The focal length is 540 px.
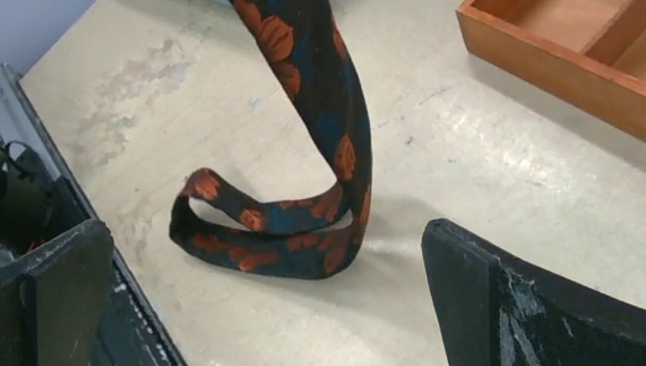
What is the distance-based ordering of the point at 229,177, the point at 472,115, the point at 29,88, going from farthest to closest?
the point at 29,88 > the point at 229,177 > the point at 472,115

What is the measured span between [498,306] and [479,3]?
0.316 m

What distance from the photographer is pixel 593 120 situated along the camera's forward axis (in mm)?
354

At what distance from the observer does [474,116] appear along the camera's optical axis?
38.8 cm

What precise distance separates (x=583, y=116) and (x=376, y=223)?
14.9 cm

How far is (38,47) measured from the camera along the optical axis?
68.4 centimetres

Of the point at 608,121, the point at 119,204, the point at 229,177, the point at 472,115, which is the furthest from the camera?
the point at 119,204

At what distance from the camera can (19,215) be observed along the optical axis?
0.465 metres

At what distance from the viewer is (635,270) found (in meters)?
0.310

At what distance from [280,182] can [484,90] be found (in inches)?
6.54

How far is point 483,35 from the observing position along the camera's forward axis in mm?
374

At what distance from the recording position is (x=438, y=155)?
38.5 centimetres

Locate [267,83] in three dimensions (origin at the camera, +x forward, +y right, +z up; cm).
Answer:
(48.0, -5.1, 9.0)

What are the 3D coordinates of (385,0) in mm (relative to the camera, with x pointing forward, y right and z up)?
(467, 53, 157)

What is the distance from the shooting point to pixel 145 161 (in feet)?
1.640

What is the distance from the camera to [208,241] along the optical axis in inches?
16.46

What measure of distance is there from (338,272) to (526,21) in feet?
0.743

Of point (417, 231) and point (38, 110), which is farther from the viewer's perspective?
point (38, 110)

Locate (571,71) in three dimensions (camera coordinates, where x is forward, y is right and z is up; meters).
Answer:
(0.332, 0.146, 0.067)

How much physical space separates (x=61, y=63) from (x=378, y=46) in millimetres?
414

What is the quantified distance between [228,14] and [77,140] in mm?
210

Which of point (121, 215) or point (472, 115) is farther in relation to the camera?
point (121, 215)
